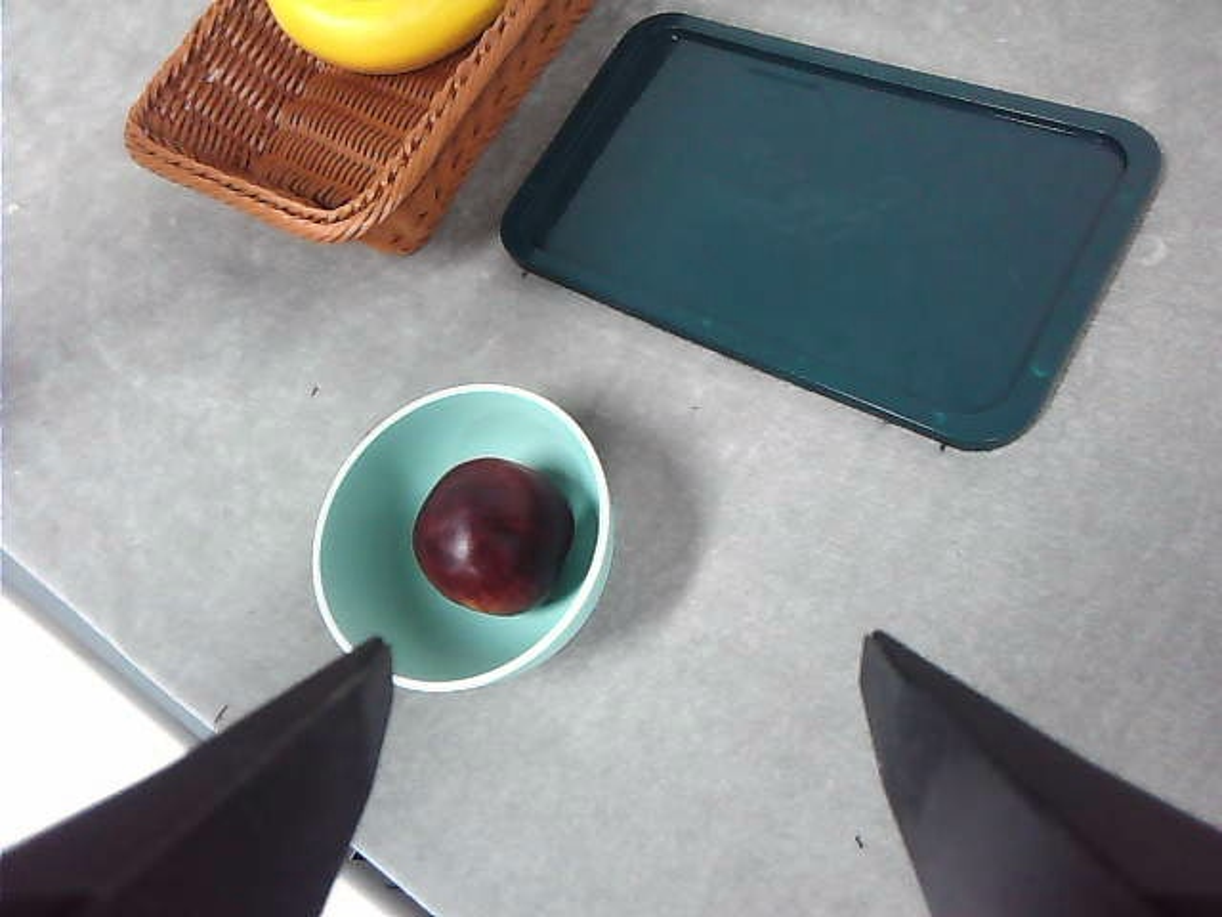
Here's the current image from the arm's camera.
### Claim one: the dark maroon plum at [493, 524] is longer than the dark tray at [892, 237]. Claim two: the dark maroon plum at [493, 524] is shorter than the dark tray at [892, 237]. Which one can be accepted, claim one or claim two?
claim two

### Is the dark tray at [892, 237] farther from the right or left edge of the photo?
left

